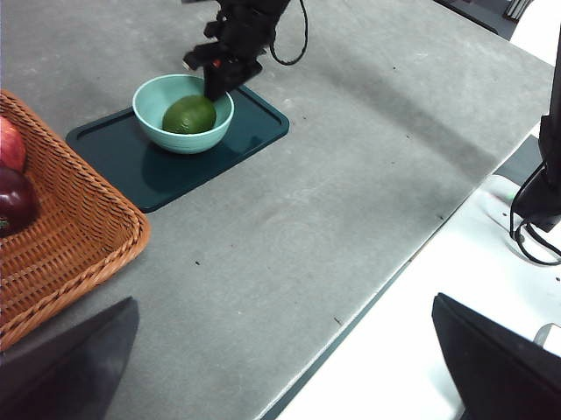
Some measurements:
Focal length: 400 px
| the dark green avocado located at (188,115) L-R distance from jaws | 122 millimeters to the left. |
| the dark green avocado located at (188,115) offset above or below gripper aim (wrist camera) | 10 millimeters up. |
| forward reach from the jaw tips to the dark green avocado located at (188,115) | 395 millimeters. |
